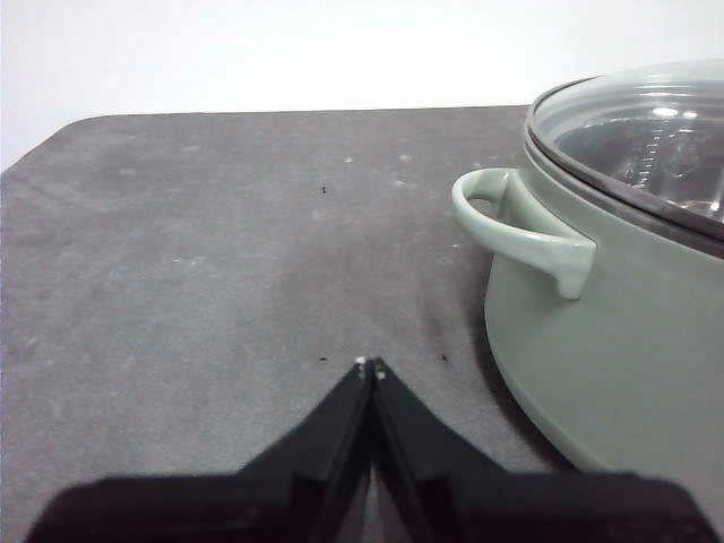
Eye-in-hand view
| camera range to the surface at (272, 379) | 30 centimeters |
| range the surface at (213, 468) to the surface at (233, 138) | 49 centimeters |
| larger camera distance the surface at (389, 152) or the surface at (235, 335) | the surface at (389, 152) |
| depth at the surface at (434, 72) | 74 centimeters |
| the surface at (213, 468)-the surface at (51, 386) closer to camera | the surface at (213, 468) |
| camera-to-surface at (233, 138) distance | 64 centimeters |
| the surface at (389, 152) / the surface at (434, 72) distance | 21 centimeters |
